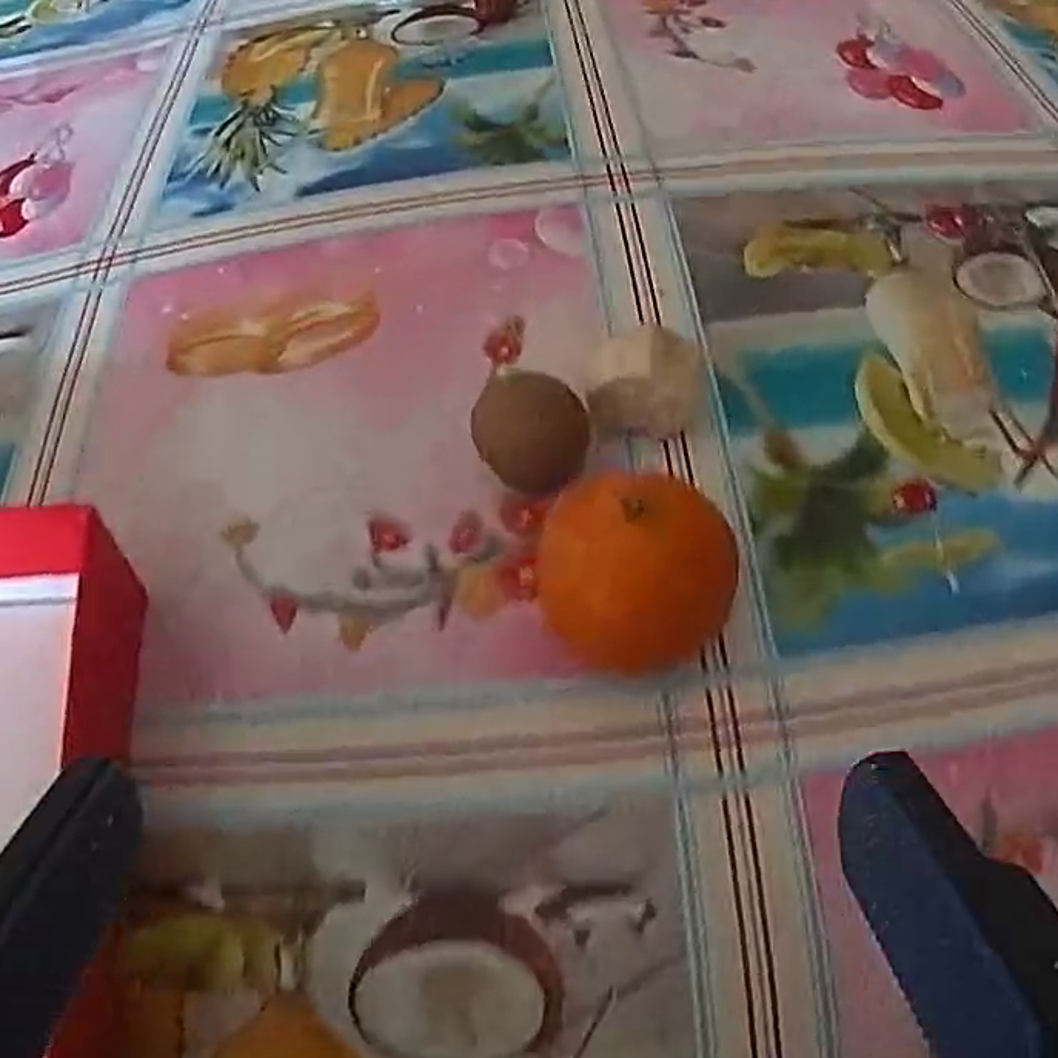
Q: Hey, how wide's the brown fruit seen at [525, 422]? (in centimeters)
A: 2.3
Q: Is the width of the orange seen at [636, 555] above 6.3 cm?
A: no
